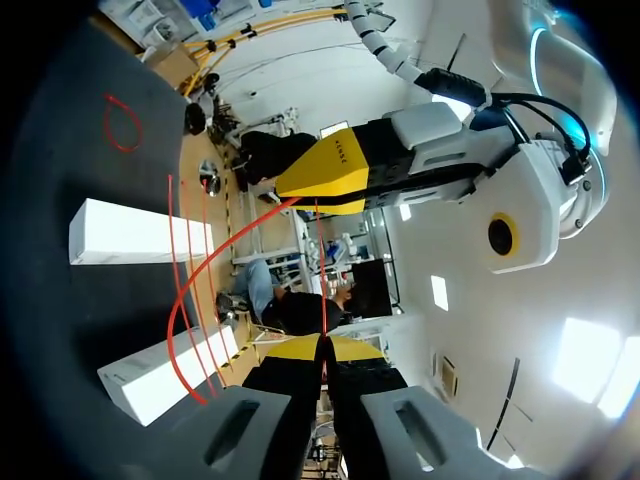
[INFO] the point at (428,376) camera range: 3.9 m.
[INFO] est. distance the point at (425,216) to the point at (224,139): 3.4 m.
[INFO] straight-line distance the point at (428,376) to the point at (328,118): 5.9 m.
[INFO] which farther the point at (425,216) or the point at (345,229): The point at (345,229).
